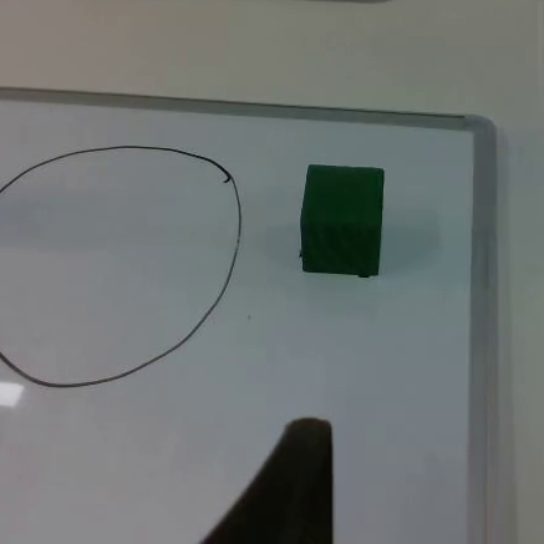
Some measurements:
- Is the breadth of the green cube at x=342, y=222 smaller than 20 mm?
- Nope
